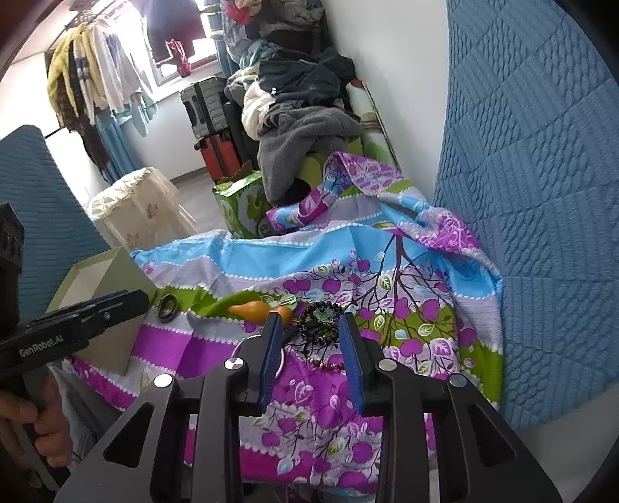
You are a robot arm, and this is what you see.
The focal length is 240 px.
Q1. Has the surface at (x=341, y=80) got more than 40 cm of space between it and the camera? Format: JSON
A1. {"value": true}

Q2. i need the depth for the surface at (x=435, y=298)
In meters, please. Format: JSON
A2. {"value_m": 0.230}

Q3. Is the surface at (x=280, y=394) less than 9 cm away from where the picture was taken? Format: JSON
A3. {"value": false}

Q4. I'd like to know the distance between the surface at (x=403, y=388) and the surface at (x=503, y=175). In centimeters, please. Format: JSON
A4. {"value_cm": 21.8}

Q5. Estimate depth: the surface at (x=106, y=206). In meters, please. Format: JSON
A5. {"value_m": 0.501}

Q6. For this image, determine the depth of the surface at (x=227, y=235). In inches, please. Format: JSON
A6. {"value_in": 17.2}

